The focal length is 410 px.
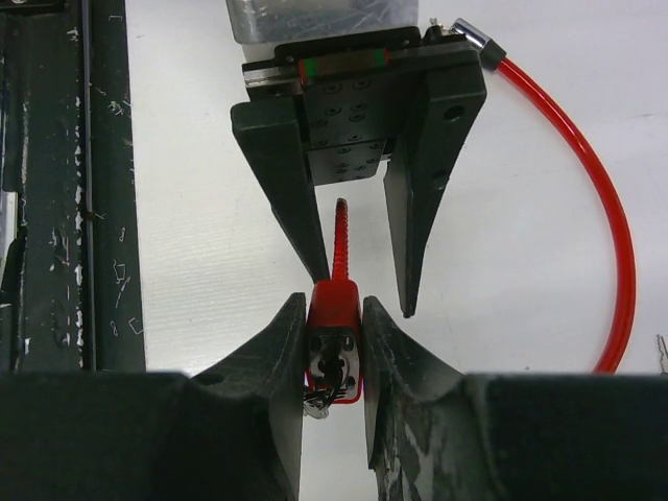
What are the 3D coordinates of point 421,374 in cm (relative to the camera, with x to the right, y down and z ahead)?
(1.6, 2.3, 7.8)

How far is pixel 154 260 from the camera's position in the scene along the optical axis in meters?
0.33

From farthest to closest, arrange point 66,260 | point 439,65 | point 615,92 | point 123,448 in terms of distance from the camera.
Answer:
point 615,92, point 66,260, point 439,65, point 123,448

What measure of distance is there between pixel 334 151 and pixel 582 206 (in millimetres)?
302

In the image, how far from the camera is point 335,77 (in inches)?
5.21

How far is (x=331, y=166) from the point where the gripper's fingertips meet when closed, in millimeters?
81

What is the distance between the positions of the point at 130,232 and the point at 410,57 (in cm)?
29.8

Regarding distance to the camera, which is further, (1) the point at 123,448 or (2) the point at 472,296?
(2) the point at 472,296

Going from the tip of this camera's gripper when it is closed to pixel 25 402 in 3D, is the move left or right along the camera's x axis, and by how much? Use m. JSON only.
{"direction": "left", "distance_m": 0.025}

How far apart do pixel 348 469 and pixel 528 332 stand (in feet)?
0.60

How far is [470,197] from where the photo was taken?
371 millimetres

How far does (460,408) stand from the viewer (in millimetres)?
42

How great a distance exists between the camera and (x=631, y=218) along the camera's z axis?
1.247ft

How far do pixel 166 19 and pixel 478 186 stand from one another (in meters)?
0.34

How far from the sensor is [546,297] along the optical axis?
349mm

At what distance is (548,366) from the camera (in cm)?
33.2

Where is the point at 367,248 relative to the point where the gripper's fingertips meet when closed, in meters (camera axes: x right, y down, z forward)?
(0.026, -0.024, 0.198)

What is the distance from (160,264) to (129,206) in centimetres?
7.0

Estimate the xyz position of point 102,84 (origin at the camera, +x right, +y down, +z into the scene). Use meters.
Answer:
(-0.224, -0.163, 0.386)

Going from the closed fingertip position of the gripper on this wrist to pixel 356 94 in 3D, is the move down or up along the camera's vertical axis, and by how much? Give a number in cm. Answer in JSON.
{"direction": "up", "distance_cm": 7.4}

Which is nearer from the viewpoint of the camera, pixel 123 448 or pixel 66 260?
pixel 123 448

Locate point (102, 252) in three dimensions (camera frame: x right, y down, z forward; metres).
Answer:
(-0.198, -0.003, 0.342)

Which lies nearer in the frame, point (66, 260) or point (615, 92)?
point (66, 260)

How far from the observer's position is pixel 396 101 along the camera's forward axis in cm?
15.0

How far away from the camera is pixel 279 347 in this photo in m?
0.10

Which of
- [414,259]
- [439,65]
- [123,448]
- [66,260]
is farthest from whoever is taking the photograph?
[66,260]

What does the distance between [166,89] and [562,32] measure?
417 mm
